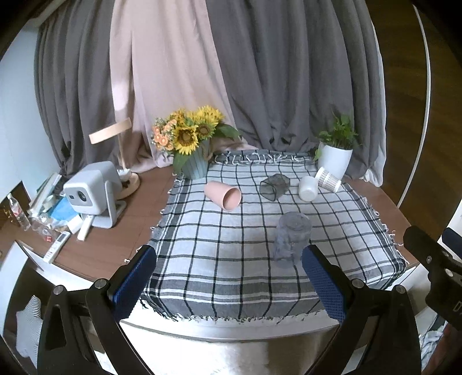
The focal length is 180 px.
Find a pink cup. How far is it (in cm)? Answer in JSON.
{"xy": [223, 194], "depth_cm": 49.1}
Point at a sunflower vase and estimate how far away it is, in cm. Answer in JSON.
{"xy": [193, 144], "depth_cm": 52.7}
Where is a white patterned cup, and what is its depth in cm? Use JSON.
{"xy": [328, 179], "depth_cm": 56.3}
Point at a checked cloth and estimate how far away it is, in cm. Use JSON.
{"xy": [231, 254], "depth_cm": 40.3}
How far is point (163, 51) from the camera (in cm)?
48.3
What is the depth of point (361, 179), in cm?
64.9
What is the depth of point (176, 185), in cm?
66.4
